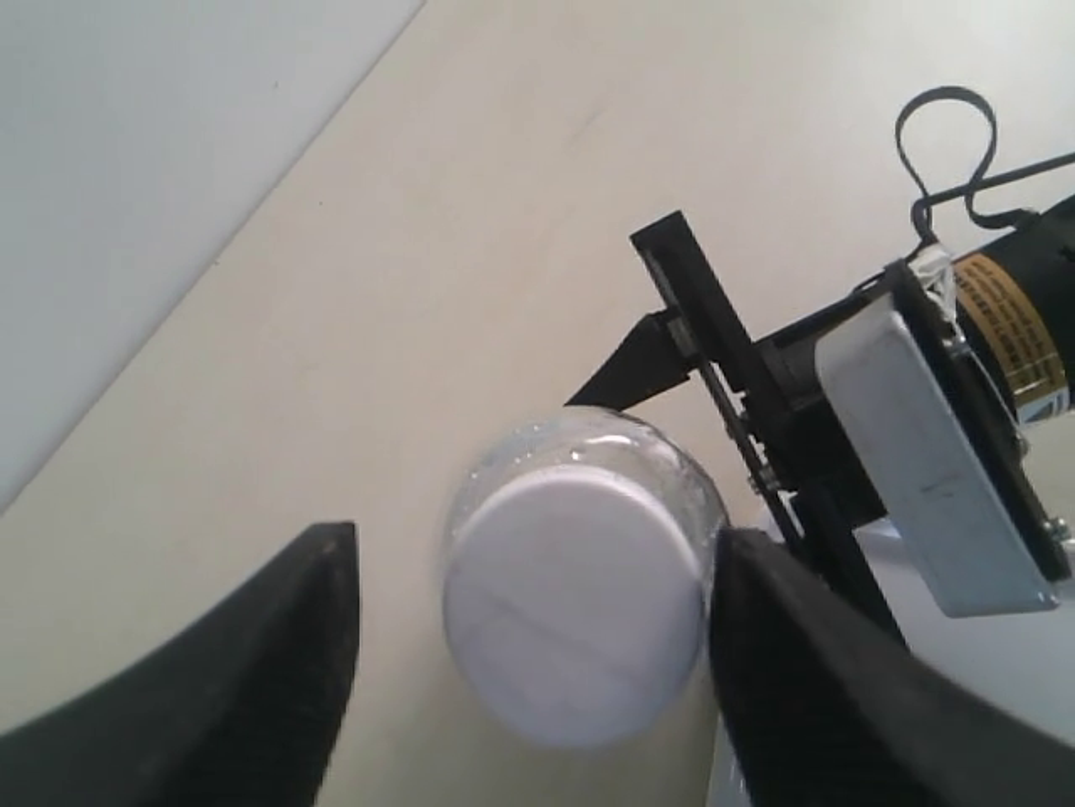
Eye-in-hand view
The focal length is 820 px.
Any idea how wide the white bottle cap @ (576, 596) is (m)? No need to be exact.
0.04
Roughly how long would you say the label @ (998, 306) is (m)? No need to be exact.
0.05
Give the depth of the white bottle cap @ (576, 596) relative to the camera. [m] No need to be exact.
0.11
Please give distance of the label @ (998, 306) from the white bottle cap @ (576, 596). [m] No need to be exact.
0.18
